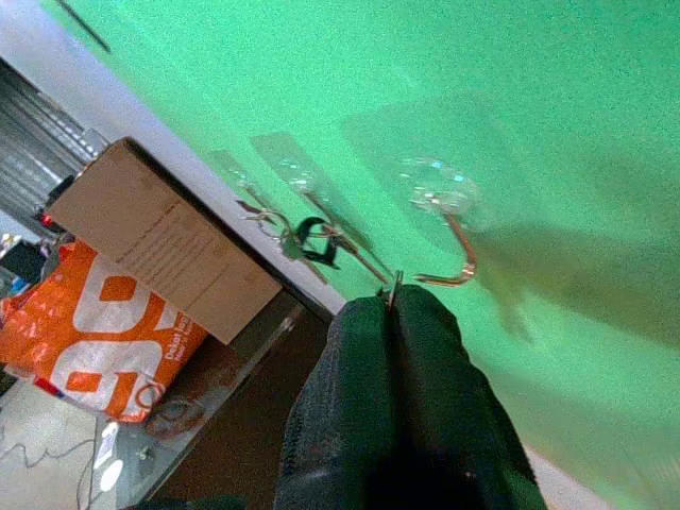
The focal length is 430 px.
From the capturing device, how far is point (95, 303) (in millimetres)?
848

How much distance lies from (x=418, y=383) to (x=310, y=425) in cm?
1.7

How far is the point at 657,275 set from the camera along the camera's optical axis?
3.12 inches

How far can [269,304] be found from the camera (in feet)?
2.916

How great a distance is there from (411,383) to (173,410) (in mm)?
931

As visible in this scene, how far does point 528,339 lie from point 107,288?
0.884 meters

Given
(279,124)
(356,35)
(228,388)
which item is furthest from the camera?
(228,388)

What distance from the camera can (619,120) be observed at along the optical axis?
0.062 meters

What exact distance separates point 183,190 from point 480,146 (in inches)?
32.22

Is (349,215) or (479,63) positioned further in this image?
(349,215)

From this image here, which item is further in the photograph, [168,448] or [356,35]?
[168,448]

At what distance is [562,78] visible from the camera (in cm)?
6.3

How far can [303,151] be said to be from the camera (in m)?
0.148

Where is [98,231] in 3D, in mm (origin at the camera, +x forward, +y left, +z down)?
(789, 447, -41)

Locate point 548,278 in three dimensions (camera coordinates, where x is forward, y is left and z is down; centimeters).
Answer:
(10.1, -5.0, 0.6)

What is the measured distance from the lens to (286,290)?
0.882 m

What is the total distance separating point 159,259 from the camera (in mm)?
830
